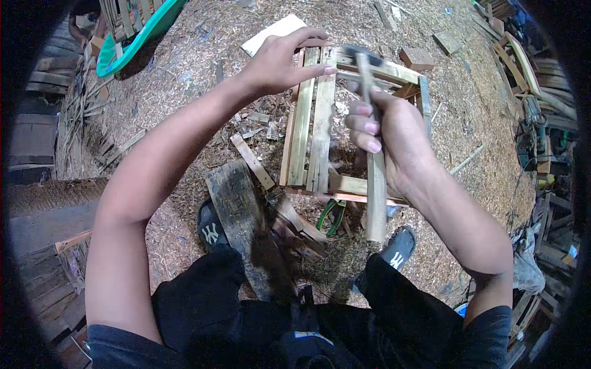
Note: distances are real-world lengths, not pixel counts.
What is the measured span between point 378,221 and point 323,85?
20.3 centimetres

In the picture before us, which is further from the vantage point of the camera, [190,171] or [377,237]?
[190,171]

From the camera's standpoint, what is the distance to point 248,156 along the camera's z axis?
487mm

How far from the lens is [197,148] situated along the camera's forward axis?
206 mm

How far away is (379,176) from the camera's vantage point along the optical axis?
0.565 feet

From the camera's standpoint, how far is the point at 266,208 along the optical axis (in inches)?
19.84

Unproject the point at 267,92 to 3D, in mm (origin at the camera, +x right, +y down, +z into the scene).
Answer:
(-42, -133, 230)

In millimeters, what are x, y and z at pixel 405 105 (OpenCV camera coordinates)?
(103, -82, 149)

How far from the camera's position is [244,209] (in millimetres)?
460

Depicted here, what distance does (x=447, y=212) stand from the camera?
15.2 centimetres

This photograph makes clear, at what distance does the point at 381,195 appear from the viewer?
167 millimetres

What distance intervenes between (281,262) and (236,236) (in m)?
0.15

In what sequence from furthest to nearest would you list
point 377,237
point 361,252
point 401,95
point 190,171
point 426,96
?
point 361,252, point 190,171, point 401,95, point 426,96, point 377,237

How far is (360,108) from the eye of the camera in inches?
7.54

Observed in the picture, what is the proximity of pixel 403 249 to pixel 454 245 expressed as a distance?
366 millimetres

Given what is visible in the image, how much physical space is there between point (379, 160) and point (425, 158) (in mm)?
48

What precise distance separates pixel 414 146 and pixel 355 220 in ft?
1.28

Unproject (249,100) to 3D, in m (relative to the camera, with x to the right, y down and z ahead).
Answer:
(-0.064, -0.118, 0.222)

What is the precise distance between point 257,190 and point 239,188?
2.39 inches

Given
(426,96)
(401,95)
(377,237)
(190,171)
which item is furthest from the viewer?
(190,171)

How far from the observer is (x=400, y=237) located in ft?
1.64

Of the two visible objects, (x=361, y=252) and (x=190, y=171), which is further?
(x=361, y=252)

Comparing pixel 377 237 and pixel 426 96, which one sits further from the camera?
pixel 426 96
